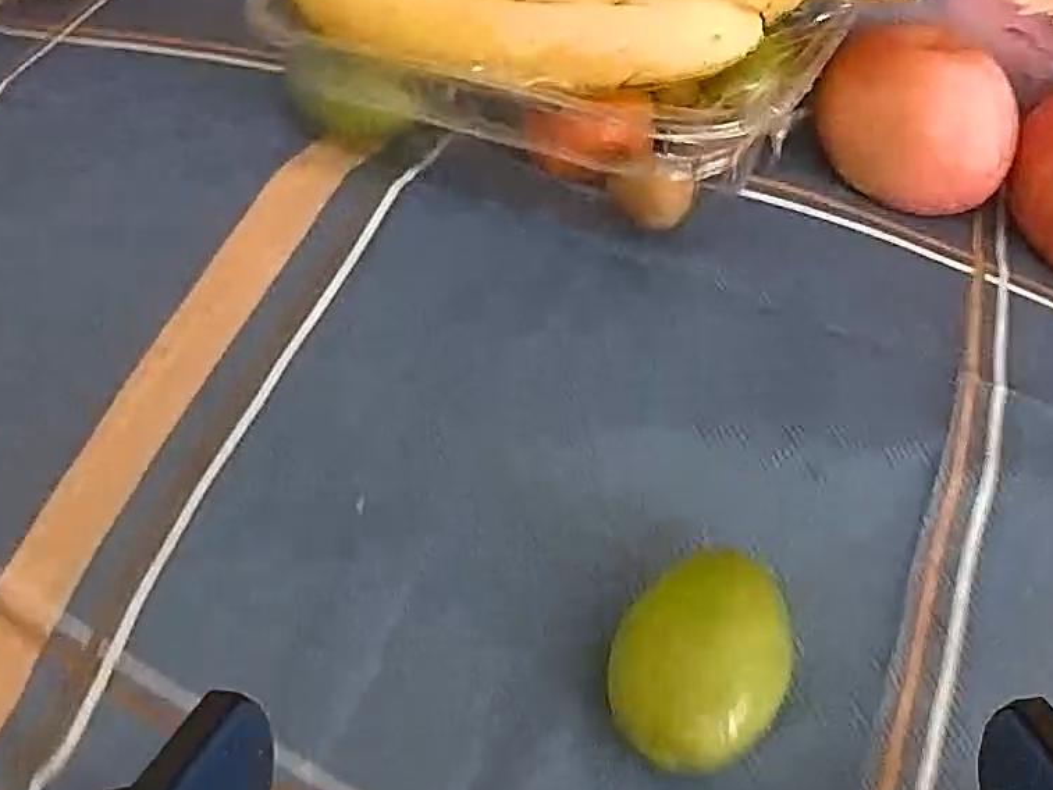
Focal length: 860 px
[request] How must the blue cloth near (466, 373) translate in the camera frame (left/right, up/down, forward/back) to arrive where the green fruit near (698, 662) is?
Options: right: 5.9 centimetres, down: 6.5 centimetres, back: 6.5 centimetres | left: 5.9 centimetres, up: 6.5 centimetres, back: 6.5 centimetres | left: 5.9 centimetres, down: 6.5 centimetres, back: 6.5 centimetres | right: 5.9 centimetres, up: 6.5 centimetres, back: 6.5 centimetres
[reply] right: 5.9 centimetres, down: 6.5 centimetres, back: 6.5 centimetres
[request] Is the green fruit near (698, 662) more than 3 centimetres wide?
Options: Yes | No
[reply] Yes
